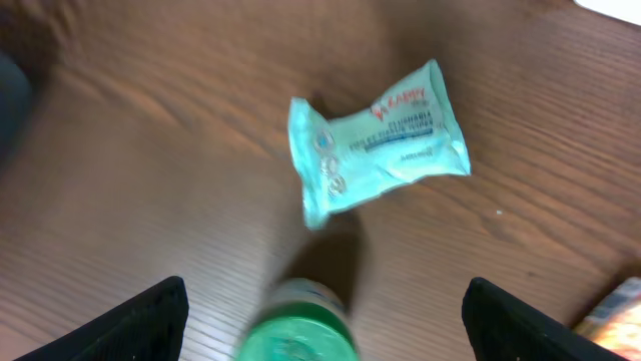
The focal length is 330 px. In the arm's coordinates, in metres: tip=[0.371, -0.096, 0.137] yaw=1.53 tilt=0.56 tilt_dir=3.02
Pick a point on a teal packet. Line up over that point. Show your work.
Teal packet: pixel (366, 153)
Going straight down, the gripper lands at: (310, 246)
Offset right in the image ≈ 0.034 m
Offset up in the image ≈ 0.063 m
Image right, in the arm's axes = (cos(yaw), sin(yaw)) = (cos(1.53), sin(1.53)) = (0.041, 0.999)
Image up, in the arm's axes = (-sin(yaw), cos(yaw)) = (-0.999, 0.041)
Move = offset right · image right + offset up · image up = 0.034 · (0.041, 0.999) + 0.063 · (-0.999, 0.041) = (-0.062, 0.037) m
New position = tip + move = (0.371, -0.096) + (-0.062, 0.037) = (0.309, -0.059) m
Distance to move = √((-0.062)² + 0.037²) = 0.072 m
Lined up before moving (within 0.02 m)? 0.072 ≥ 0.02, so no
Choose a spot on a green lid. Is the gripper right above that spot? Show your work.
Green lid: pixel (298, 334)
Going straight down, the gripper lands at: (310, 246)
Offset right in the image ≈ -0.007 m
Offset up in the image ≈ -0.030 m
Image right, in the arm's axes = (cos(yaw), sin(yaw)) = (cos(1.53), sin(1.53)) = (0.041, 0.999)
Image up, in the arm's axes = (-sin(yaw), cos(yaw)) = (-0.999, 0.041)
Move = offset right · image right + offset up · image up = -0.007 · (0.041, 0.999) + (-0.030) · (-0.999, 0.041) = (0.030, -0.008) m
New position = tip + move = (0.371, -0.096) + (0.030, -0.008) = (0.401, -0.104) m
Distance to move = √(0.030² + (-0.008)²) = 0.031 m
Lined up (within 0.02 m)? 0.031 ≥ 0.02, so no
